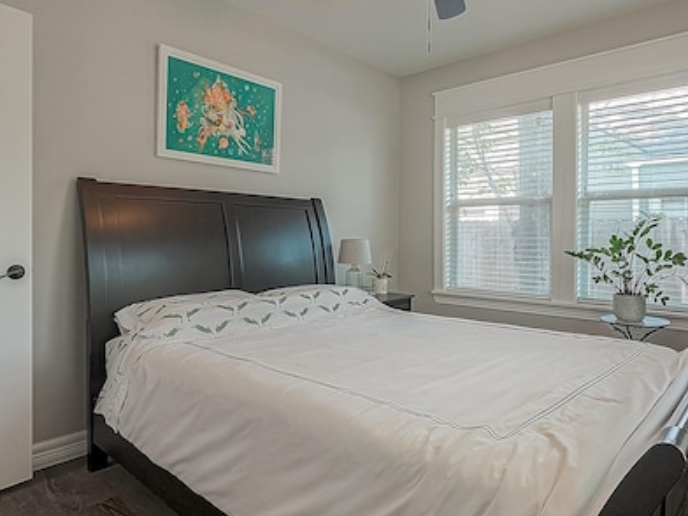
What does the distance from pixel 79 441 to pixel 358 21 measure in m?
3.06

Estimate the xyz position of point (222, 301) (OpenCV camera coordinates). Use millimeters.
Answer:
(-623, 217, 2435)

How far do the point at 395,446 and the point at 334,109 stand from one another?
313cm

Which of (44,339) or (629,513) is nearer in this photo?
(629,513)

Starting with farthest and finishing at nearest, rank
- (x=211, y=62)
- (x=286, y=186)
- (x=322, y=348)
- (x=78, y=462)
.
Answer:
(x=286, y=186) > (x=211, y=62) > (x=78, y=462) > (x=322, y=348)

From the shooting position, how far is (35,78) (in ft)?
7.37

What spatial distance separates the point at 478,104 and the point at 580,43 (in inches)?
32.1

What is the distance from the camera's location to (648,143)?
315cm

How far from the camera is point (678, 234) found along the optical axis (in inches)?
120

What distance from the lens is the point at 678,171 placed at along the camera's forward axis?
303cm

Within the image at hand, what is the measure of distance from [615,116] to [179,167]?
2909mm

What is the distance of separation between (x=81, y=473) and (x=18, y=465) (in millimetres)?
273

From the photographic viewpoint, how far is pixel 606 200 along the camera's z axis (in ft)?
10.9

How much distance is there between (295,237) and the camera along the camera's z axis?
3323 millimetres

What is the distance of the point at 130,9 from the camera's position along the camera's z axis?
257 centimetres

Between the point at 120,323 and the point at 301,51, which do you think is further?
the point at 301,51

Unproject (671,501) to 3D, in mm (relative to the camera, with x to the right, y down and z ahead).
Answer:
(920, 683, 1378)

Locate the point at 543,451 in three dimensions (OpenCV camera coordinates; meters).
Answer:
(0.42, 0.41, 1.02)

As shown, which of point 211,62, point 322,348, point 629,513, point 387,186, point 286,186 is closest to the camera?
point 629,513

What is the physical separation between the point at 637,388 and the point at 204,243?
2.23m

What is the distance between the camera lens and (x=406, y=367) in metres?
1.71

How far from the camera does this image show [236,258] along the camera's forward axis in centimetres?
294

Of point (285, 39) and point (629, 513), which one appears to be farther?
point (285, 39)
